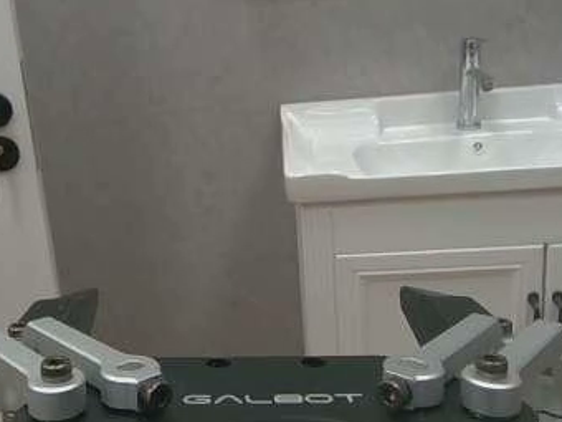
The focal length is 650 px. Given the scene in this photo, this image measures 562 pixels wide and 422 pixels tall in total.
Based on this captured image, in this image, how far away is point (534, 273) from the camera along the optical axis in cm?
104.6

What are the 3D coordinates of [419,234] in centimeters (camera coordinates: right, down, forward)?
(20.7, 3.3, 101.5)

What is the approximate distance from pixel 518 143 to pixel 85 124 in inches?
35.32

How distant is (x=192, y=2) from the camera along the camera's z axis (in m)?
1.309

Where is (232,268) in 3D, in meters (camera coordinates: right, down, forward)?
(-0.115, 0.132, 1.516)

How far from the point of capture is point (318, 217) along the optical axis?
3.311 feet

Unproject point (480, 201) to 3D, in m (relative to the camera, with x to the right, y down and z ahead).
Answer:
(0.293, -0.017, 0.993)

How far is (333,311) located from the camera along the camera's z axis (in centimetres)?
106.5

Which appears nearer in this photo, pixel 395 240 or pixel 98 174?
pixel 395 240

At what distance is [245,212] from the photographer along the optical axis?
4.824 ft

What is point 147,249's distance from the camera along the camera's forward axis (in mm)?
1495

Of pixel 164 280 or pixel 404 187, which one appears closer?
pixel 404 187

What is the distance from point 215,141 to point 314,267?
0.484 m

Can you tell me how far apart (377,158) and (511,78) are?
1.182 feet

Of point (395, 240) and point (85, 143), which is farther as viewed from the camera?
point (85, 143)

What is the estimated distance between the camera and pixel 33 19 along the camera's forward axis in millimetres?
1307

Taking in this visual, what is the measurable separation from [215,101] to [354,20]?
336mm

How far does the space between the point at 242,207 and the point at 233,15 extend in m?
0.424

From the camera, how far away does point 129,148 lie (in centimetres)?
141.3

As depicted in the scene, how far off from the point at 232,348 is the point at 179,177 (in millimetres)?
441

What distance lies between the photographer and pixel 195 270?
4.971 feet
